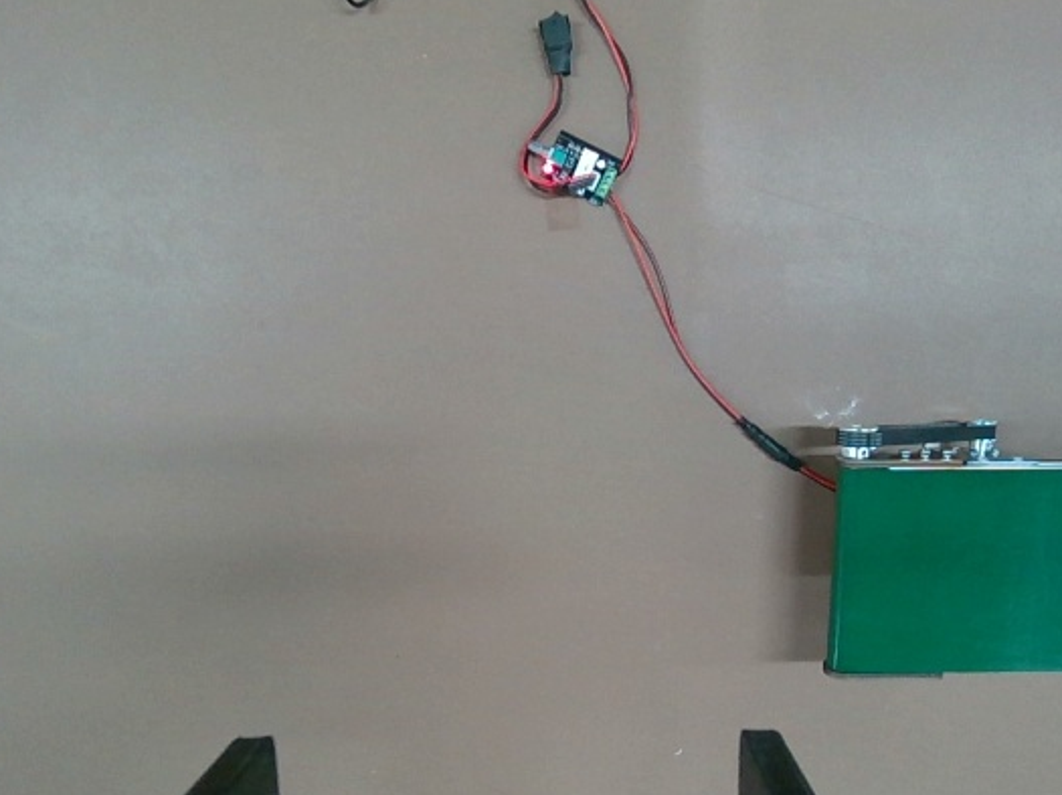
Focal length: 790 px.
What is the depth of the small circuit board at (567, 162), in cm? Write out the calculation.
Real span ≈ 5.9 cm
Edge pixels: (537, 148), (612, 183)
Span in pixels = √((612 − 537)² + (183 − 148)²) = 83 px
Distance = focal length × real span / span in pixels = 790 × 5.9 / 83 = 56.2 cm
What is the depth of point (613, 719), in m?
0.636
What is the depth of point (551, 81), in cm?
54.9
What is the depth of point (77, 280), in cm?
57.3
